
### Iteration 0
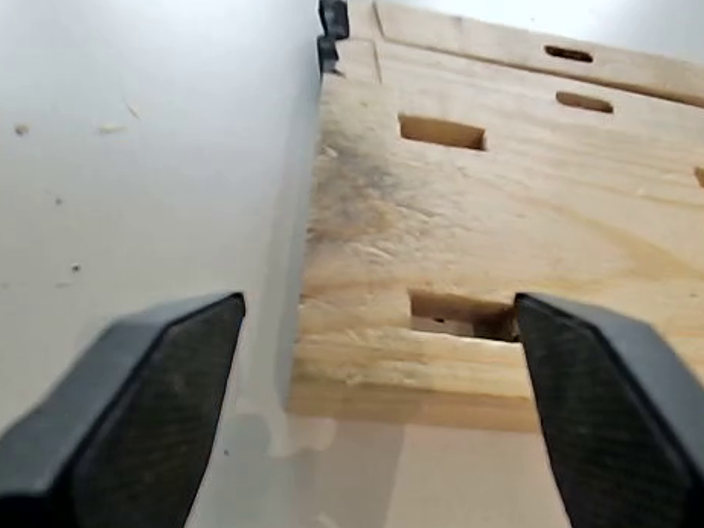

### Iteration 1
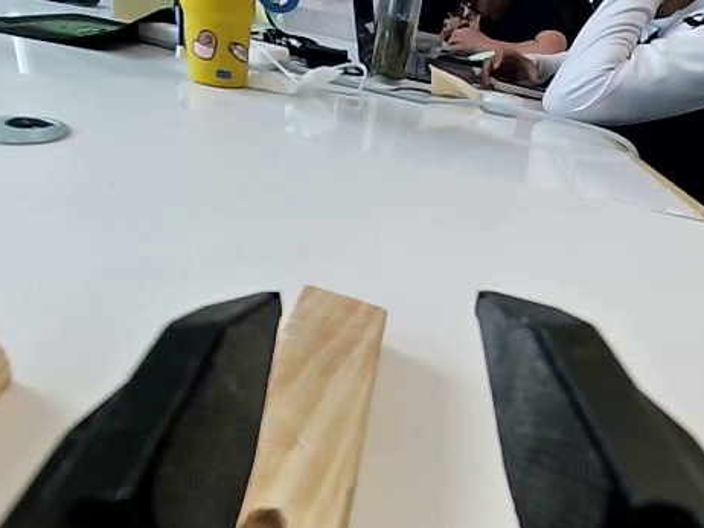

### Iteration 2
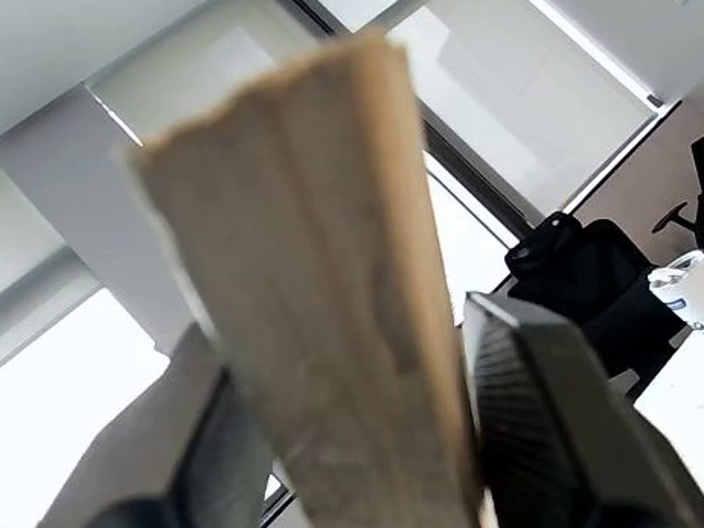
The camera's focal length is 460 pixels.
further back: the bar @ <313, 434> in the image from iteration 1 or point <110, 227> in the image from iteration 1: point <110, 227> in the image from iteration 1
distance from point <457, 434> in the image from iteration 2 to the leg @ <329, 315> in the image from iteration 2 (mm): 29

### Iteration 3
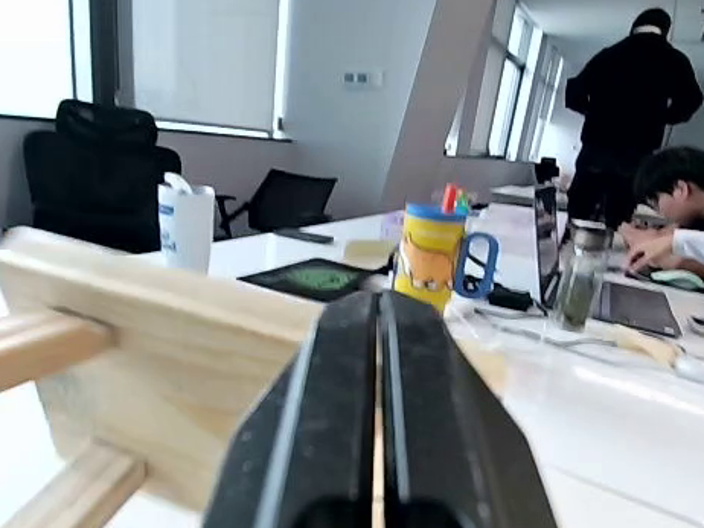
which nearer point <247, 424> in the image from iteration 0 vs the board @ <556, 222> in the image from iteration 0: point <247, 424> in the image from iteration 0
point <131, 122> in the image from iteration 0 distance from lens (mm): 178
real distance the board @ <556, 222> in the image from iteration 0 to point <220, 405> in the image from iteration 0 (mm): 126
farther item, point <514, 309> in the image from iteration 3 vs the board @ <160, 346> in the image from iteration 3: point <514, 309> in the image from iteration 3
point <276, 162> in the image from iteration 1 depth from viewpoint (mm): 360
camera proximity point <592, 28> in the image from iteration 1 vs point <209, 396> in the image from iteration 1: point <209, 396> in the image from iteration 1
